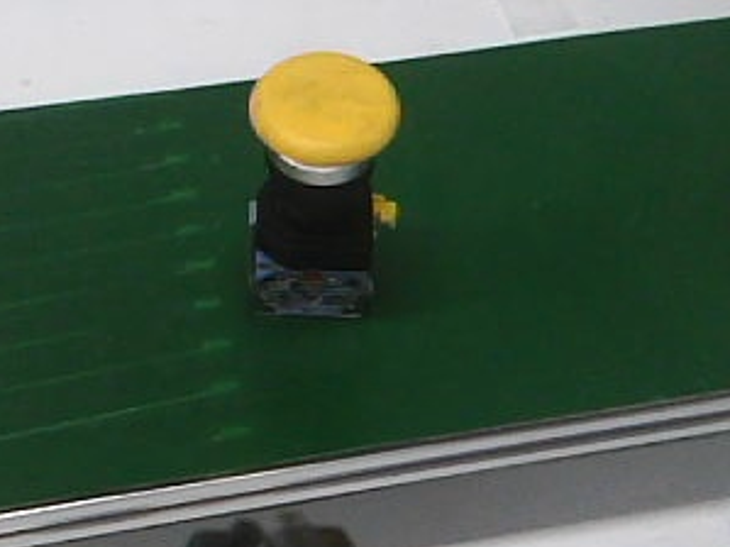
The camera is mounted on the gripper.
For a two-finger grasp, how wide is the yellow button at (325,108)?
1. 3.7 cm
2. 2.6 cm
1. 3.7 cm
